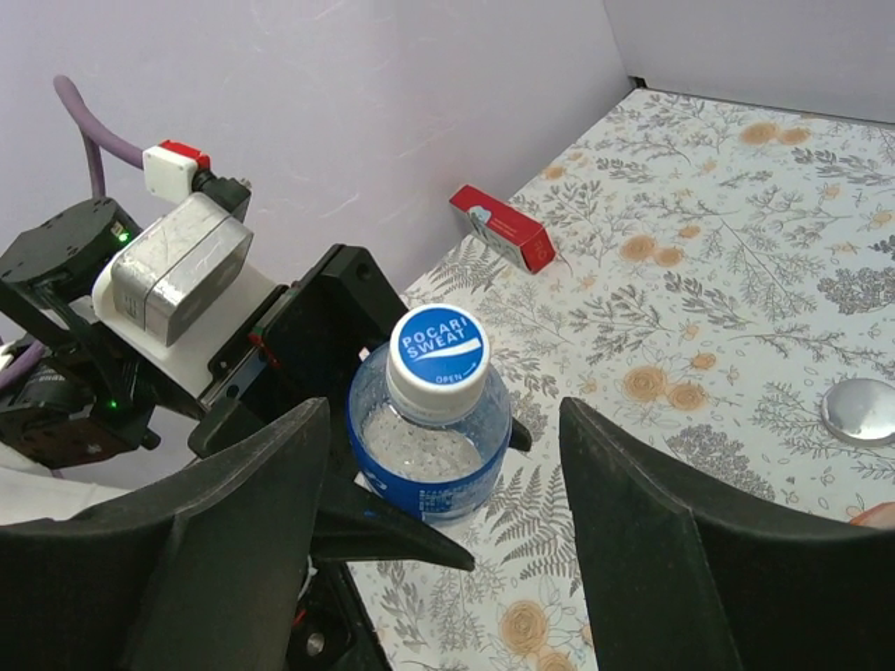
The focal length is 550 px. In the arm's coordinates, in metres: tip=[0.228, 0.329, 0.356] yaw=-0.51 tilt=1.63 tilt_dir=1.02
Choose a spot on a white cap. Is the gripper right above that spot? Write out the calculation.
White cap: pixel (439, 350)
Spot straight below the gripper: (442, 412)
Gap right in the picture: about 0.003 m
Gap up in the picture: about 0.014 m
Picture right, in the arm's axes = (cos(yaw), sin(yaw)) = (cos(-0.51), sin(-0.51)) = (0.873, -0.488)
Picture up, in the arm's axes = (-sin(yaw), cos(yaw)) = (0.488, 0.873)
Move = gap right * picture right + gap up * picture up = 0.003 * (0.873, -0.488) + 0.014 * (0.488, 0.873) = (0.009, 0.011) m
Goal = tip + move = (0.228, 0.329) + (0.009, 0.011) = (0.237, 0.340) m
Distance to move = sqrt(0.009^2 + 0.011^2) = 0.014 m
Lined up (within 0.02 m)? 0.014 < 0.02, so yes
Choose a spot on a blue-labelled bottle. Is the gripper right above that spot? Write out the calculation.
Blue-labelled bottle: pixel (430, 418)
Spot straight below the gripper: (442, 412)
Gap right in the picture: about -0.010 m
Gap up in the picture: about 0.008 m
Picture right, in the arm's axes = (cos(yaw), sin(yaw)) = (cos(-0.51), sin(-0.51)) = (0.873, -0.488)
Picture up, in the arm's axes = (-sin(yaw), cos(yaw)) = (0.488, 0.873)
Move = gap right * picture right + gap up * picture up = -0.010 * (0.873, -0.488) + 0.008 * (0.488, 0.873) = (-0.005, 0.012) m
Goal = tip + move = (0.228, 0.329) + (-0.005, 0.012) = (0.223, 0.341) m
Distance to move = sqrt((-0.005)^2 + 0.012^2) = 0.013 m
Lined up (within 0.02 m)? 0.013 < 0.02, so yes
